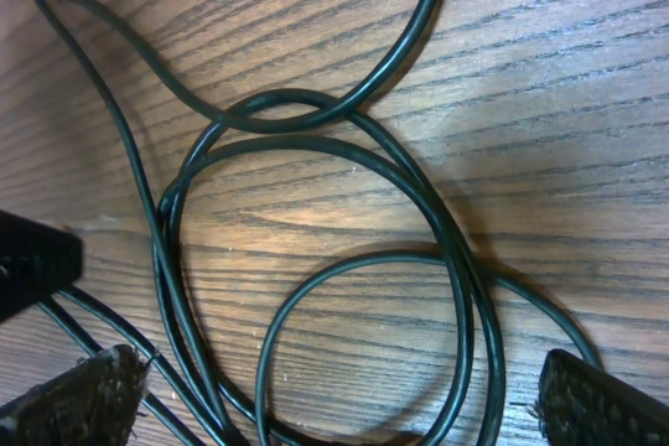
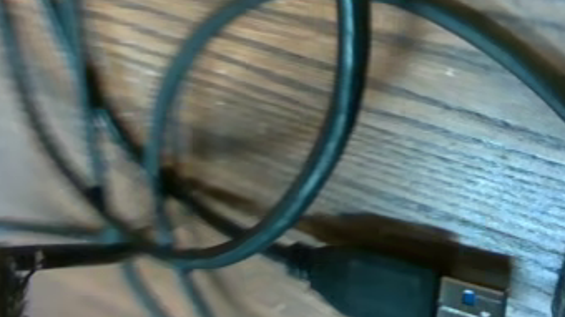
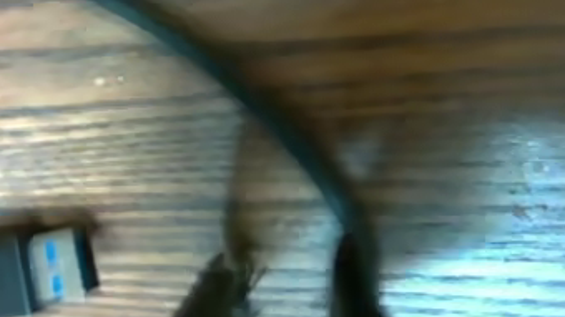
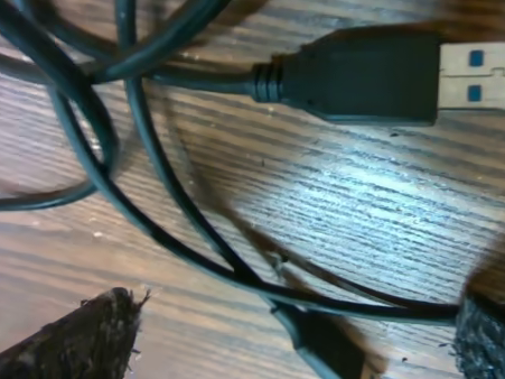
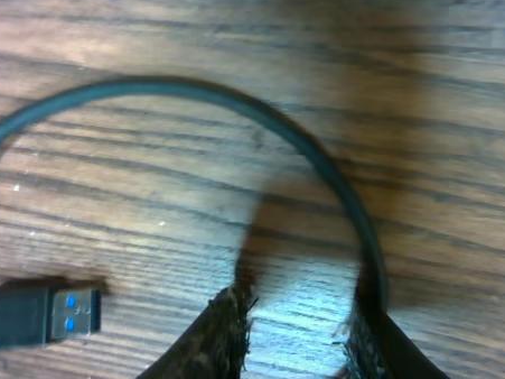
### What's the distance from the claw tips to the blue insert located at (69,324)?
Approximately 0.066 metres.

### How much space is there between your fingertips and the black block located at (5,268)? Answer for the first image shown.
0.100 metres in a straight line.

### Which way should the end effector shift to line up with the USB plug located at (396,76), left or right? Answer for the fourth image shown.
right

